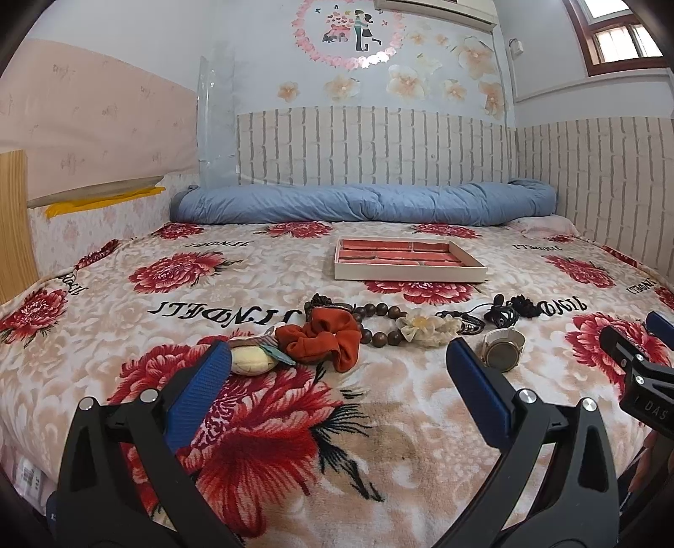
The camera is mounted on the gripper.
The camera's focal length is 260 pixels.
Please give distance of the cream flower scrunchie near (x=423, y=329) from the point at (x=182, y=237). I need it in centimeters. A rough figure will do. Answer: Just about 98 cm.
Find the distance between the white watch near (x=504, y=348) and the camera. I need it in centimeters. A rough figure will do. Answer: Maybe 24 cm.
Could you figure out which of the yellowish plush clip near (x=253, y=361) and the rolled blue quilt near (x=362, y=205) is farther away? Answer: I think the rolled blue quilt.
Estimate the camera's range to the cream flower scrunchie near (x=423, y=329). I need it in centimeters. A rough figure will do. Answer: It's roughly 31 cm from the lens.
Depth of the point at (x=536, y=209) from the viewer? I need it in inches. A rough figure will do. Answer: Approximately 39 in.
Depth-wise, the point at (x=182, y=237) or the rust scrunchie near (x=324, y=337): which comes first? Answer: The closer one is the rust scrunchie near (x=324, y=337).
